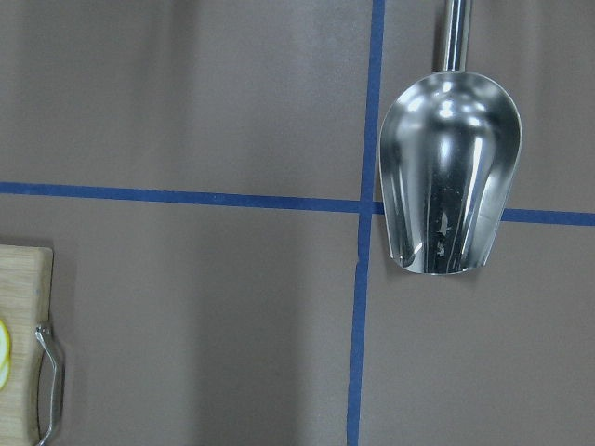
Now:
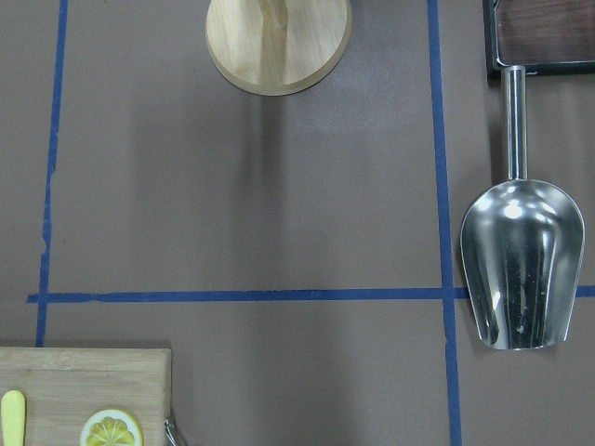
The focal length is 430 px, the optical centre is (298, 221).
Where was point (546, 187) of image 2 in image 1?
[485, 84]
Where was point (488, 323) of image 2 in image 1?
[402, 242]
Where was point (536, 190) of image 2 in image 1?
[474, 89]
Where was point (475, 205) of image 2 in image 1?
[400, 99]
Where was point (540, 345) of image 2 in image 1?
[457, 270]
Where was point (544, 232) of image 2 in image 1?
[476, 139]
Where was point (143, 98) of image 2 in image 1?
out of view
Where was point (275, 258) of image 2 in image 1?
[176, 154]
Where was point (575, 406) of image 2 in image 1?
[490, 341]
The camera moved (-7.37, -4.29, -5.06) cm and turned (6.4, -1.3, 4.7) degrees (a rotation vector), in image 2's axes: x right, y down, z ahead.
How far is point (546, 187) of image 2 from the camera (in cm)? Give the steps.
Match in image 1: (485, 84)
Lens distortion: small
Corrected for the turn = (485, 84) rotated by (-6.4, 1.3, -4.7) degrees = (481, 119)
Parallax in y = 119 - 187 = -68 px
Pixels from centre = 119 - 221 = -102 px
Depth = (focal length · move down - pixels from centre · move ahead) / parallax = (430 · (-4.29) - (-102) · (-5.06)) / (-68) = (-1844.7 - 516.12) / (-68) = -2360.82 / (-68) = 34.7 cm
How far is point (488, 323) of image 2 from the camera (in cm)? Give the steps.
Match in image 1: (402, 242)
Lens distortion: small
Corrected for the turn = (402, 242) rotated by (-6.4, 1.3, -4.7) degrees = (417, 282)
Parallax in x = 417 - 488 = -71 px
Pixels from centre = 417 - 298 = 119 px
Depth = (focal length · move right - pixels from centre · move ahead) / parallax = (430 · (-7.37) - 119 · (-5.06)) / (-71) = (-3169.1 - (-602.14)) / (-71) = -2566.96 / (-71) = 36.2 cm
